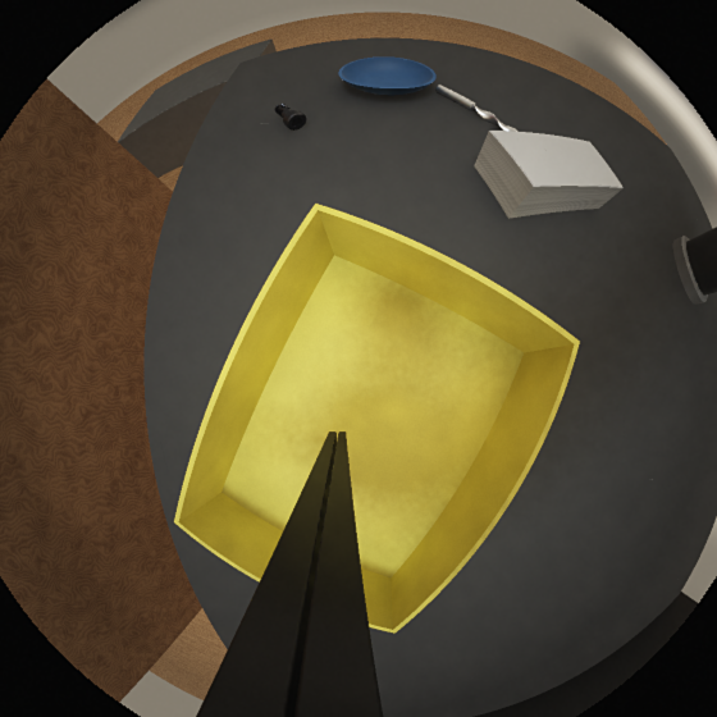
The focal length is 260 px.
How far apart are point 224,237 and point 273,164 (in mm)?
73

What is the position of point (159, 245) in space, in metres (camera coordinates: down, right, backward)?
(-0.098, -0.171, -0.164)

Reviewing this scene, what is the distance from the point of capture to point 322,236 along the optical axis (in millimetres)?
118

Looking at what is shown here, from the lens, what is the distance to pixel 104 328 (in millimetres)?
337

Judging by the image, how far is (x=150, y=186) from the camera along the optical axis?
0.397 metres

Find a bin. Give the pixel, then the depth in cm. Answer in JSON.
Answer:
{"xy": [401, 394], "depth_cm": 13.9}

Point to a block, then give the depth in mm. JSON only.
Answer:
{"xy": [544, 173], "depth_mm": 104}

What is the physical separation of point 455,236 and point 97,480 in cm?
64.4

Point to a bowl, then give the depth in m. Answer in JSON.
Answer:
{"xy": [387, 76], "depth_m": 0.158}

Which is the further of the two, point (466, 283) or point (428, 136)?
point (428, 136)

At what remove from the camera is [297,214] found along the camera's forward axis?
0.507ft

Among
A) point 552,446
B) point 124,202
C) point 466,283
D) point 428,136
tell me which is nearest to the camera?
point 466,283

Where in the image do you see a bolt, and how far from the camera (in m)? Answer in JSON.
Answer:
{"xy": [291, 118], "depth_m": 0.146}

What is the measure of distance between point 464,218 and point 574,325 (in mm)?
107

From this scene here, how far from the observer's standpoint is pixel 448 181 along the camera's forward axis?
14.9 centimetres

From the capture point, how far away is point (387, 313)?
0.143m

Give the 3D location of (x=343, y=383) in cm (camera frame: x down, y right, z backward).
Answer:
(1.4, -0.8, -14.2)

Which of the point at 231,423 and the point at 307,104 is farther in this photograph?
the point at 307,104

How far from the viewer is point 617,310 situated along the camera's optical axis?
0.133 metres

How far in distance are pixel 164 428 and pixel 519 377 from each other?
241mm

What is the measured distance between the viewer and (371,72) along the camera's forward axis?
0.158 m
